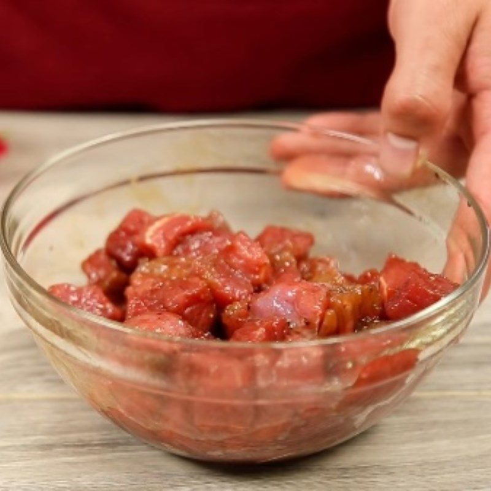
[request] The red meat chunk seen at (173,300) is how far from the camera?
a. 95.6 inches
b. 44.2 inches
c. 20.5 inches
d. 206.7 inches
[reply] c. 20.5 inches
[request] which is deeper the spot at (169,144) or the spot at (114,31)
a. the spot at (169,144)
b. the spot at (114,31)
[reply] b. the spot at (114,31)
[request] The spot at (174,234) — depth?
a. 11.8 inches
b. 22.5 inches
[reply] b. 22.5 inches
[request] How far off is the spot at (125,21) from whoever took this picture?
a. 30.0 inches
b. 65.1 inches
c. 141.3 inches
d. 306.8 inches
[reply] a. 30.0 inches
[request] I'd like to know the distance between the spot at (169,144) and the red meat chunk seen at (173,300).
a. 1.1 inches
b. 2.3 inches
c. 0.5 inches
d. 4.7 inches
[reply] d. 4.7 inches
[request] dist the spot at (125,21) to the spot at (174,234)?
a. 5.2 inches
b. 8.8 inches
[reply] b. 8.8 inches
